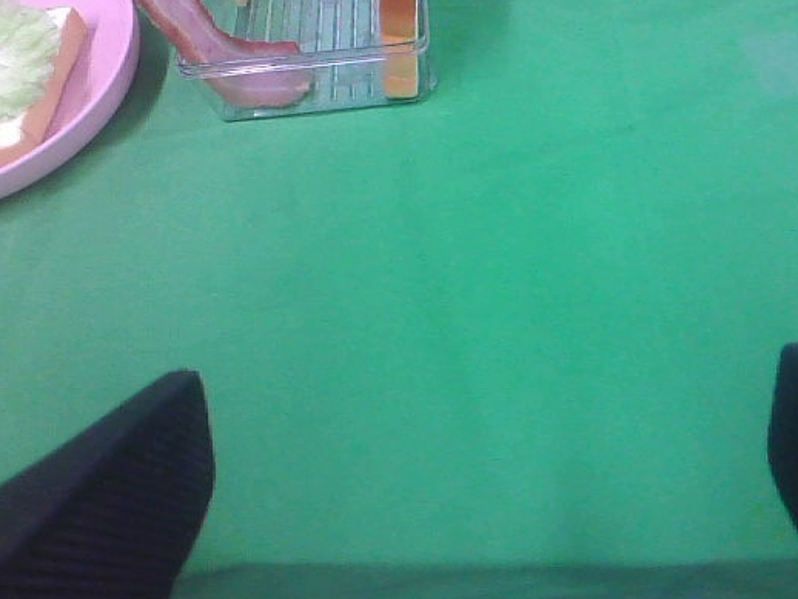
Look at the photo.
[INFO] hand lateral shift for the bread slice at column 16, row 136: Left by 9.3 inches
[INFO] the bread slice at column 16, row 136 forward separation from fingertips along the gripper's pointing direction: 11.8 inches
